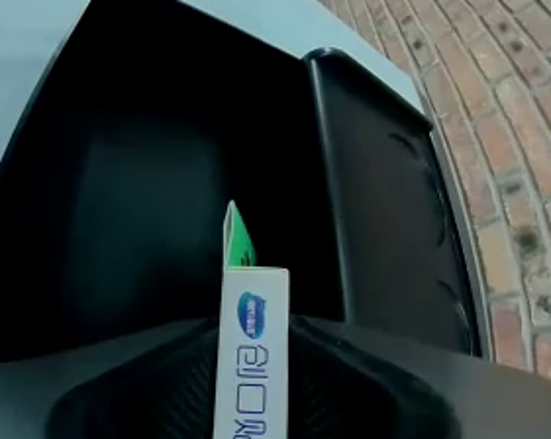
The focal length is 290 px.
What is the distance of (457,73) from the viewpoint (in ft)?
1.69

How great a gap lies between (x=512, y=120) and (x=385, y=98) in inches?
16.37

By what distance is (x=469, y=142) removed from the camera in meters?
0.48

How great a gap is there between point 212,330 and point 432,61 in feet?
2.35

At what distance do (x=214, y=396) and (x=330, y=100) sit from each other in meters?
0.15

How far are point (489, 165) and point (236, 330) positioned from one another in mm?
531

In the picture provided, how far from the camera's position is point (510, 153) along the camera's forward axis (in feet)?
1.37

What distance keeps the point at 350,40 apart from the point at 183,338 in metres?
0.46

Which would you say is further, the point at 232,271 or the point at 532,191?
the point at 532,191

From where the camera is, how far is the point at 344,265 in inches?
4.78

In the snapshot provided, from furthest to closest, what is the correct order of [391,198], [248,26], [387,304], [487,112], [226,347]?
[487,112]
[248,26]
[391,198]
[387,304]
[226,347]

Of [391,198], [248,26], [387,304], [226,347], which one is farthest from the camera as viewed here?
[248,26]

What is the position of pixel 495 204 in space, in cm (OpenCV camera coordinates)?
(36.1, -1.4, 43.1)

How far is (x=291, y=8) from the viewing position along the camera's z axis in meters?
0.31

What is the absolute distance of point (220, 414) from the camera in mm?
92

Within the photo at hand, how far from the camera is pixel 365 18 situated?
2.552ft

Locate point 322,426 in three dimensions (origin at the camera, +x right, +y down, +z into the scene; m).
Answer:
(0.015, 0.066, 0.086)

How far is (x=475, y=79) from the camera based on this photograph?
0.48 meters

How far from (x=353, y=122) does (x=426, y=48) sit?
627 millimetres

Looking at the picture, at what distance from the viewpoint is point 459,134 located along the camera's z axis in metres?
0.50

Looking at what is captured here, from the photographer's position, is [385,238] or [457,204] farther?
[457,204]

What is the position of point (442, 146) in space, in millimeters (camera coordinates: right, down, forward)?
(327, -135, 527)

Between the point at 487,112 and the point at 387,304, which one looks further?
the point at 487,112
